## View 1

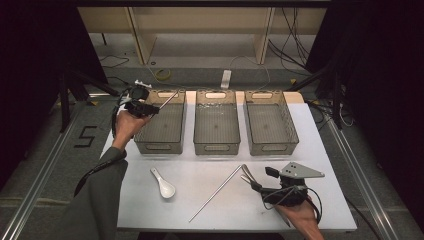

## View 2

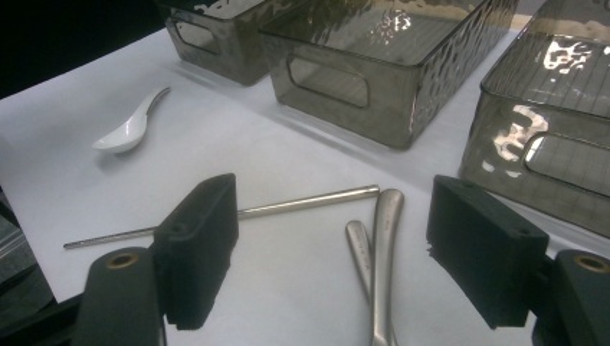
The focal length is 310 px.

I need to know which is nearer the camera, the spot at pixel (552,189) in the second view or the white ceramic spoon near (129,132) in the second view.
Pretty sure it's the spot at pixel (552,189) in the second view.
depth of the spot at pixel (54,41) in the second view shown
The depth is 0.537 metres.
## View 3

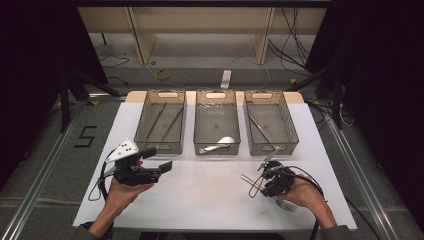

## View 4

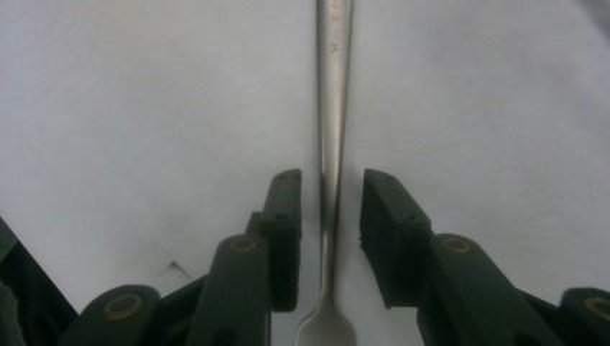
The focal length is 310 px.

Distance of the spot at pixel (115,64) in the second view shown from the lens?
Close to 0.452 metres.
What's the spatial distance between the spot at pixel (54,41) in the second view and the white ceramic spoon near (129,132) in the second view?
About 0.380 metres, straight-line.
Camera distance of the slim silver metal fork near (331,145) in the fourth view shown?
It's roughly 0.114 metres from the lens.
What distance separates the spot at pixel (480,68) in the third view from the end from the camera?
Depth: 0.323 metres.
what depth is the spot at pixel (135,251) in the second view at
That's 0.067 metres.
